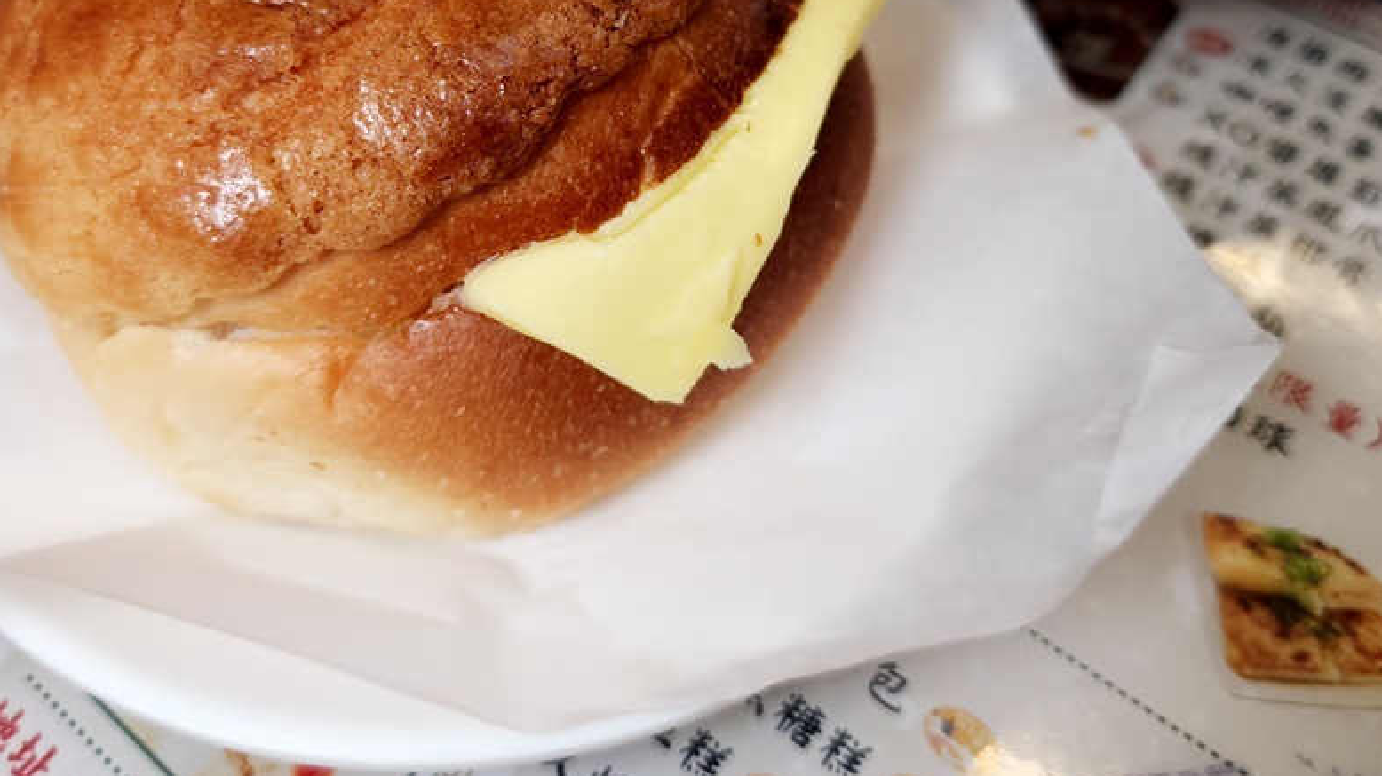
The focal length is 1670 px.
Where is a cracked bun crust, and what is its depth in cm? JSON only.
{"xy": [384, 112], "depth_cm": 19.2}
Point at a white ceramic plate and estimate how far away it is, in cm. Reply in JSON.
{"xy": [263, 689], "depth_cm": 19.1}
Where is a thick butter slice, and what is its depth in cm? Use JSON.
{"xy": [704, 206], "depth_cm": 20.5}
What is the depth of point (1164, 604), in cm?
21.8
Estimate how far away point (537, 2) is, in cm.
20.0
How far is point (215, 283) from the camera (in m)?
0.194
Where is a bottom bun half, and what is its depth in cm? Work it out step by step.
Location: (441, 391)
Edge pixels: (135, 450), (833, 261)
Span in the image = sqrt((833 - 135)^2 + (450 - 261)^2) = 723 px
Physical span ≈ 8.8 cm
Distance = focal length * physical span / span in the image = 1670 * 8.8 / 723 = 20.3 cm
